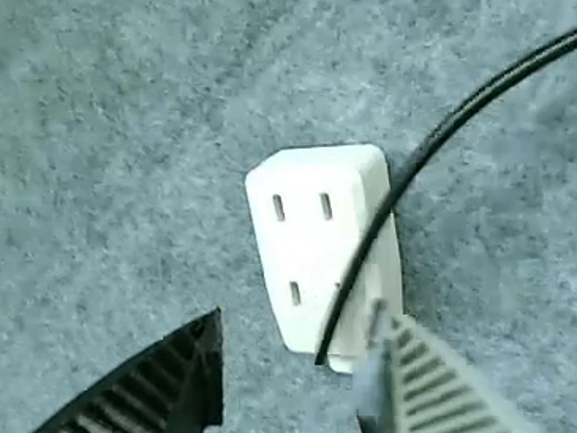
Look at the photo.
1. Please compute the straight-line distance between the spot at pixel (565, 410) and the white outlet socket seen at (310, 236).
I get 7.0 centimeters.
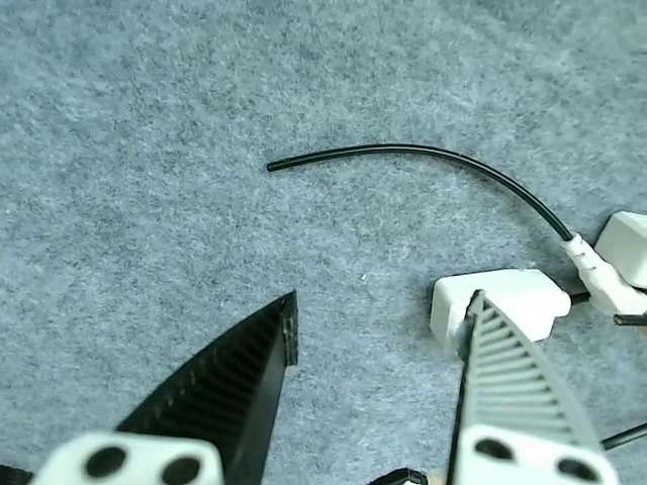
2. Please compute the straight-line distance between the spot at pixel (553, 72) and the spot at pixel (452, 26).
I get 4.0 centimeters.
